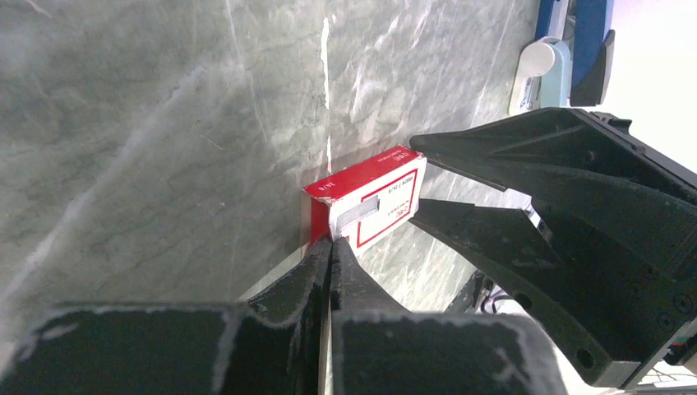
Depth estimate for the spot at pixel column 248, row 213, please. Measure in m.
~0.123 metres
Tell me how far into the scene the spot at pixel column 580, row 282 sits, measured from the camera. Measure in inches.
~6.4 inches
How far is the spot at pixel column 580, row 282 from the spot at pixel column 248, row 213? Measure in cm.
~15.1 centimetres
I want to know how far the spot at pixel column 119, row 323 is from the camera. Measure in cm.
~3.3 centimetres
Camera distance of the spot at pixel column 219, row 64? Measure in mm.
~95 millimetres
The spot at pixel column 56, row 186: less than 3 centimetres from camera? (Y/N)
N
